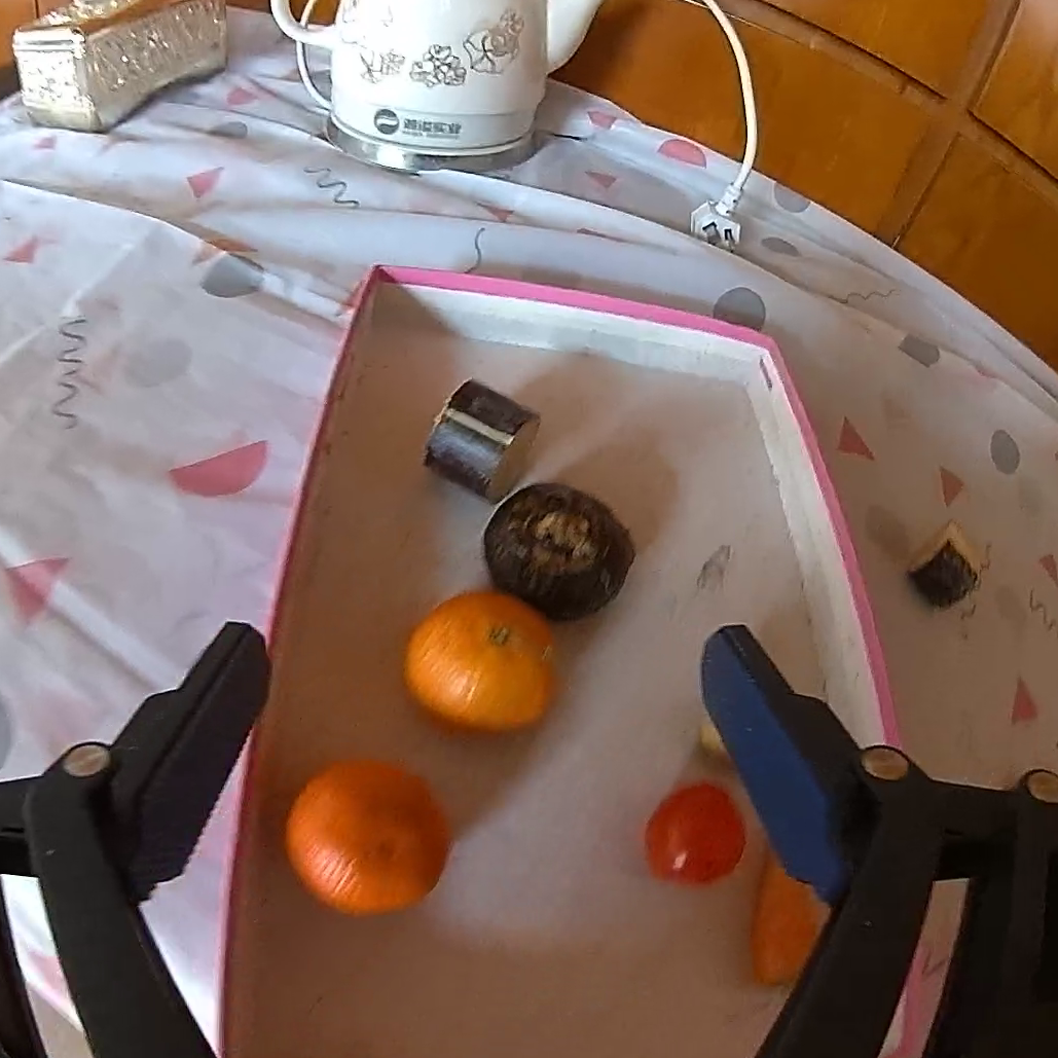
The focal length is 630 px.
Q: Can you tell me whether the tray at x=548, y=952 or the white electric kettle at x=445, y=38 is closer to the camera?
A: tray
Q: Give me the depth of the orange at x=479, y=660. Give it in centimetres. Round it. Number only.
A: 15
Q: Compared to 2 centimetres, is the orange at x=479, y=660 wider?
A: yes
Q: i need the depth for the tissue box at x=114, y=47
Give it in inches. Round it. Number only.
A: 14
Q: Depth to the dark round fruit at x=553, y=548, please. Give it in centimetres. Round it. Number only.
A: 19
